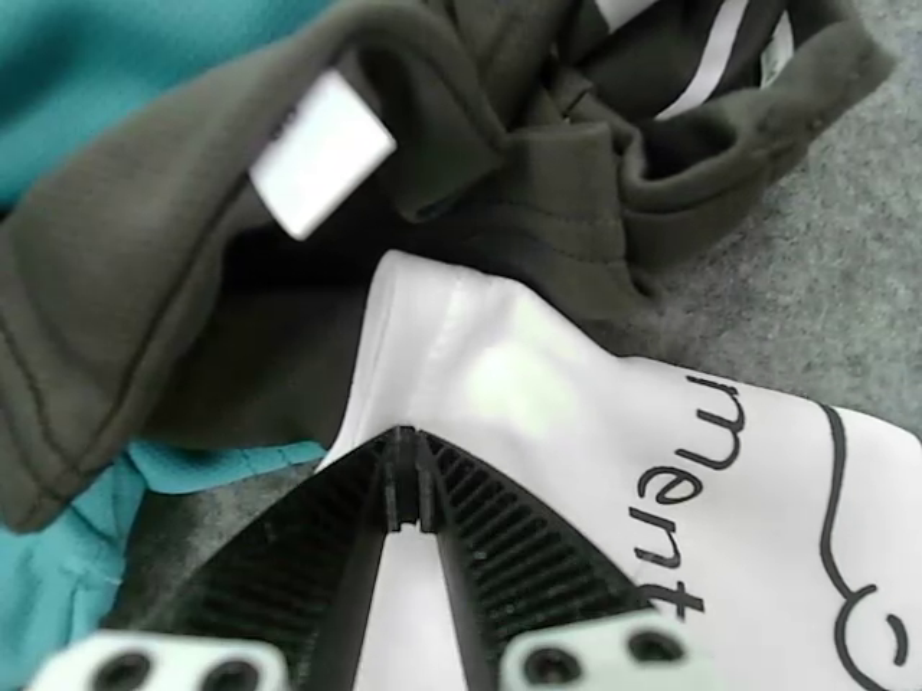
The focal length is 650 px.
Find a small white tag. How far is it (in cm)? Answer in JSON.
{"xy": [334, 140], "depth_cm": 7.3}
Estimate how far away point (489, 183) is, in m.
0.107
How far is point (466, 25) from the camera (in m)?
0.097
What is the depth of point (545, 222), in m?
0.104
